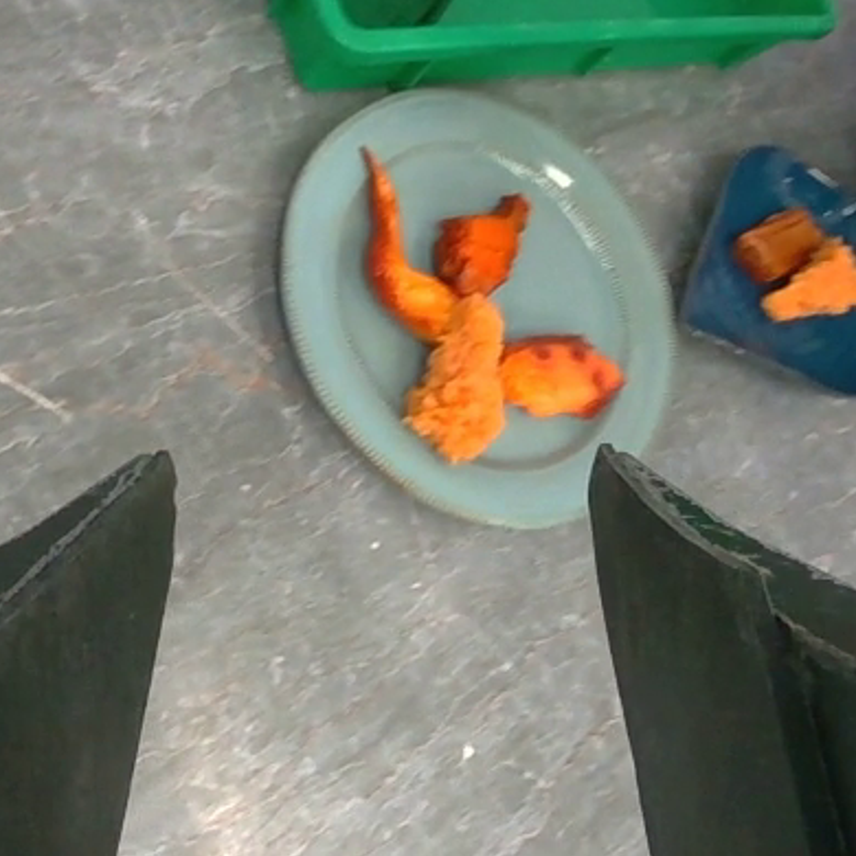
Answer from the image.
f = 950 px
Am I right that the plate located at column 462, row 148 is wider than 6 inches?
yep
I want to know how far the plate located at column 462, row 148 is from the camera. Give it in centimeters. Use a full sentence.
The plate located at column 462, row 148 sits 47.9 centimeters from the camera.
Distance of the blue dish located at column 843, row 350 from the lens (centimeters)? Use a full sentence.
The camera sees the blue dish located at column 843, row 350 at a depth of 57.0 centimeters.
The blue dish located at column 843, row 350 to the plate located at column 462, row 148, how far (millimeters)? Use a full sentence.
The estimated distance from the plate located at column 462, row 148 to the blue dish located at column 843, row 350 is 273 millimeters.
